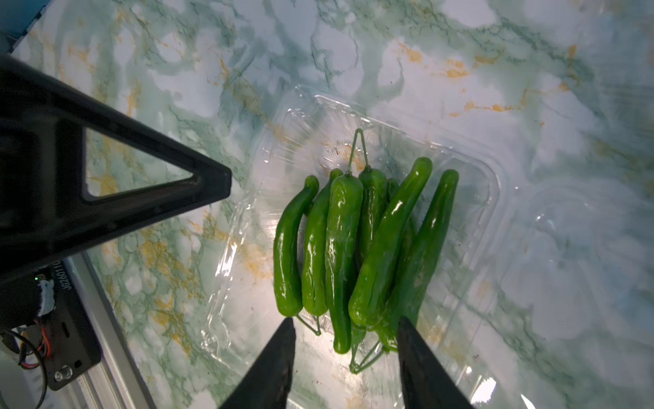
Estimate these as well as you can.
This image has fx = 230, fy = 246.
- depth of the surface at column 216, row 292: 20 centimeters
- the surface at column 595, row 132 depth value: 15 centimeters
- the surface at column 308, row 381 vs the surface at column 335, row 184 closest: the surface at column 335, row 184
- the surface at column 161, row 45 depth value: 21 centimeters
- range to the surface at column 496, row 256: 16 centimeters
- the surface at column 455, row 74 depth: 16 centimeters
